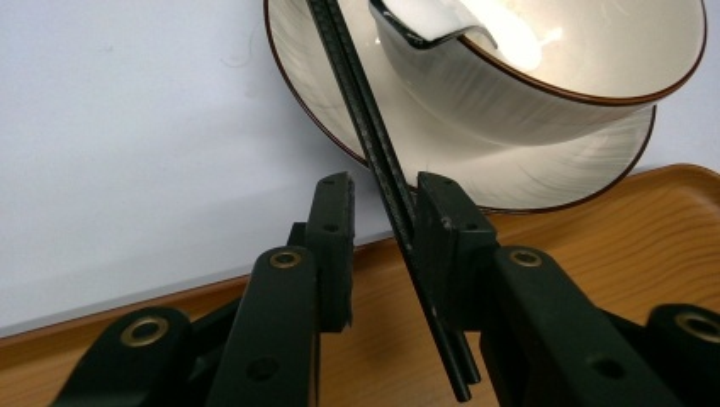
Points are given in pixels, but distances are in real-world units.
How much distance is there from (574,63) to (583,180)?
5.2 centimetres

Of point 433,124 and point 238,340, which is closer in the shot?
point 238,340

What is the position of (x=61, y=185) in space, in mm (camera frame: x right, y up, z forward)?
(-108, 7, 132)

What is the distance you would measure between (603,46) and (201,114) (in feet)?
0.55

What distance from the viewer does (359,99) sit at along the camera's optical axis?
115 mm

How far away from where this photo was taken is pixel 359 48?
0.17 m

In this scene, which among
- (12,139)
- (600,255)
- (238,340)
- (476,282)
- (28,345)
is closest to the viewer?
(238,340)

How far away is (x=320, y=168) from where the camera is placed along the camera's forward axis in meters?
0.15

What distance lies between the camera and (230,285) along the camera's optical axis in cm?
11.9

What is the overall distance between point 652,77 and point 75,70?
8.55 inches

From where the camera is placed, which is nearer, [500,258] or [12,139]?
[500,258]

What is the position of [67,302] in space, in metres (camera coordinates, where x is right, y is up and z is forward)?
(-0.097, -0.033, 0.121)

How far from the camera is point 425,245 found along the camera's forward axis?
88 millimetres

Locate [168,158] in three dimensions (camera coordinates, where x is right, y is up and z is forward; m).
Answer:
(-0.075, 0.018, 0.145)

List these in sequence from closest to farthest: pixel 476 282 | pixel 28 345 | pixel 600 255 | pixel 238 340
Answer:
1. pixel 238 340
2. pixel 476 282
3. pixel 28 345
4. pixel 600 255

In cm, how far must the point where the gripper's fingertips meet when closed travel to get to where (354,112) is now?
3.2

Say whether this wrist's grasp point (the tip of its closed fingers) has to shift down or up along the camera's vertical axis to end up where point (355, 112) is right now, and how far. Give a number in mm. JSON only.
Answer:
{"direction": "up", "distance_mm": 30}

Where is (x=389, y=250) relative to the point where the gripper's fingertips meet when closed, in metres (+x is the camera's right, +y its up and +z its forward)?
(0.001, -0.015, 0.027)

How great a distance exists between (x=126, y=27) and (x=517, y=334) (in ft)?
0.63

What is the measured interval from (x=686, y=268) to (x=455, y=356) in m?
0.15

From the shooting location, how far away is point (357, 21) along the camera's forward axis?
0.18 m

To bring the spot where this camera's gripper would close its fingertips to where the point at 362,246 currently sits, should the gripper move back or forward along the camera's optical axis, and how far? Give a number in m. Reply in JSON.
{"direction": "forward", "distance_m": 0.021}

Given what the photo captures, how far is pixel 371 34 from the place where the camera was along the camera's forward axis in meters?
0.18

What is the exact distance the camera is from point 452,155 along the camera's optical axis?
0.16 m

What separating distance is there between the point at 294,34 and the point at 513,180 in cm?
11.0

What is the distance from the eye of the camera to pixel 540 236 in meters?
0.16

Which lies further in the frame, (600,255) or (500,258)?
(600,255)
